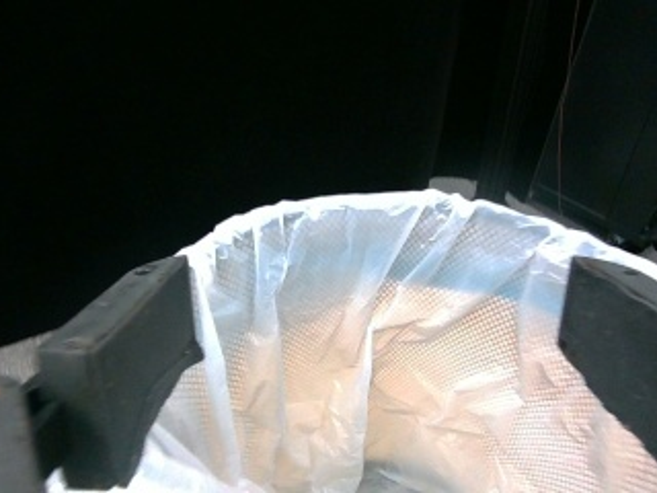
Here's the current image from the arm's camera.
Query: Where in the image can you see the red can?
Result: red can not visible
